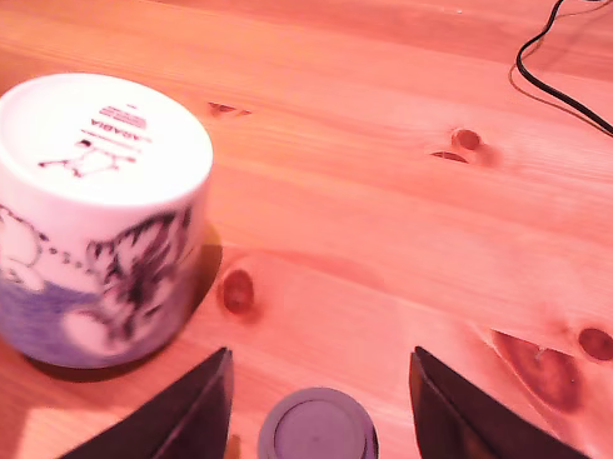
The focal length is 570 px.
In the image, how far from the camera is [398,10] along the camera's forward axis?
41.5 cm

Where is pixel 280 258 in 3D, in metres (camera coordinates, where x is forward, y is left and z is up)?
(0.274, 0.012, -0.014)

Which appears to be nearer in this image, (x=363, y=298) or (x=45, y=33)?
(x=363, y=298)

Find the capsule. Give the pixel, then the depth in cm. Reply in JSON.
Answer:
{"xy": [317, 448], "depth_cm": 17.0}

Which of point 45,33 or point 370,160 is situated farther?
point 45,33

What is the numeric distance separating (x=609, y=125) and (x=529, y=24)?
115 mm

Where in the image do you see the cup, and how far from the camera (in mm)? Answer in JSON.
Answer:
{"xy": [93, 211], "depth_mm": 180}

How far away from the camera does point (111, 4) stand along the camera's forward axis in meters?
0.46

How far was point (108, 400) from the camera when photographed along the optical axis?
0.23 metres

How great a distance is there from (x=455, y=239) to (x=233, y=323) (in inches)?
4.43

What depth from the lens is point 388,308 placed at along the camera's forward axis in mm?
250

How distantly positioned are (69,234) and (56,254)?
0.01 metres

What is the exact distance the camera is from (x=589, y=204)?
0.28 metres

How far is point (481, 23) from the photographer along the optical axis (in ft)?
1.30

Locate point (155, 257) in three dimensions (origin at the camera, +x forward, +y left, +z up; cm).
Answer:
(20.3, 5.4, -1.0)

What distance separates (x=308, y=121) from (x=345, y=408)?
0.20 metres

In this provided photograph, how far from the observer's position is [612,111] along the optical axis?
322mm

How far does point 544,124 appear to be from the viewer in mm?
321

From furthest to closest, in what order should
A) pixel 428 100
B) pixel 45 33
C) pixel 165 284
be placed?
pixel 45 33, pixel 428 100, pixel 165 284
